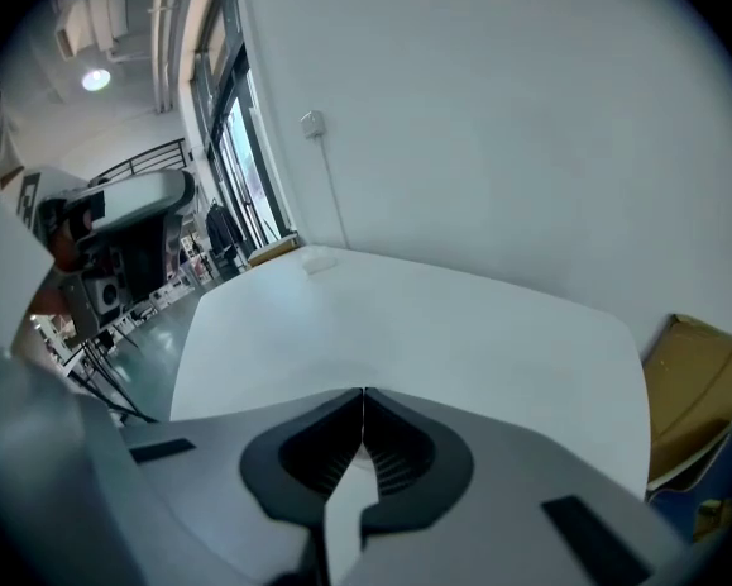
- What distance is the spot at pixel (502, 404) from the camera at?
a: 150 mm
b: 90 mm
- a
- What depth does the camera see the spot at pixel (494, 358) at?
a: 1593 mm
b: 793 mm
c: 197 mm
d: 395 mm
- c
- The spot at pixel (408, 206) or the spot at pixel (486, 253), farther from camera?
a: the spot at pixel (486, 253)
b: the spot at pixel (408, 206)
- b
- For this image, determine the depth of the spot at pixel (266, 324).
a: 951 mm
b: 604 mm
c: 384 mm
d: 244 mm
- c
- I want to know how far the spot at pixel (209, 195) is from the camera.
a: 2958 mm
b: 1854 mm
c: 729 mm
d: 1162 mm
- a
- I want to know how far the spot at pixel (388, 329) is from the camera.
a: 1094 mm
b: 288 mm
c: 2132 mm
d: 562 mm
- b
